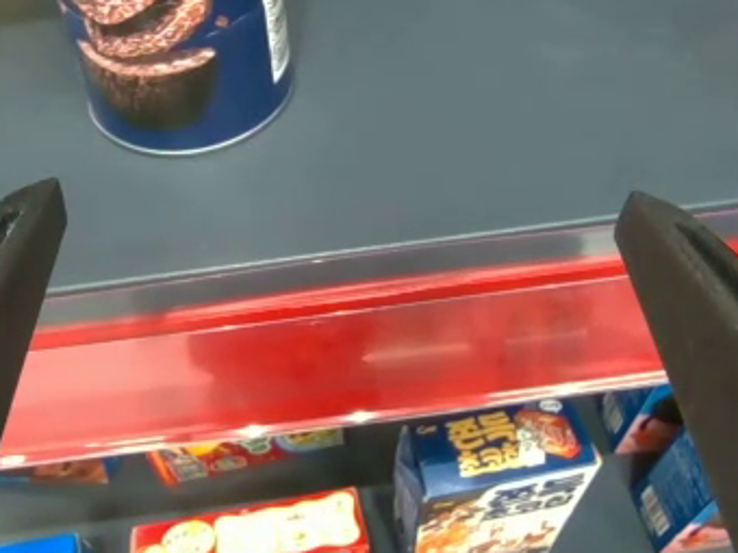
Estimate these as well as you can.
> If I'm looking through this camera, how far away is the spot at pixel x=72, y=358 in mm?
Approximately 177 mm
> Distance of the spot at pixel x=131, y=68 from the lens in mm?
Approximately 184 mm
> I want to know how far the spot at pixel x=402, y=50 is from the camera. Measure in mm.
Approximately 239 mm
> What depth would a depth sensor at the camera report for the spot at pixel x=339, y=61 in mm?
Approximately 236 mm
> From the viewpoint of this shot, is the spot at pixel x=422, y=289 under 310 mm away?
Yep
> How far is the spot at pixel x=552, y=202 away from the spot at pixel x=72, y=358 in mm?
Approximately 133 mm
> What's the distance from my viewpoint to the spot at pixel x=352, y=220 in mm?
Approximately 193 mm
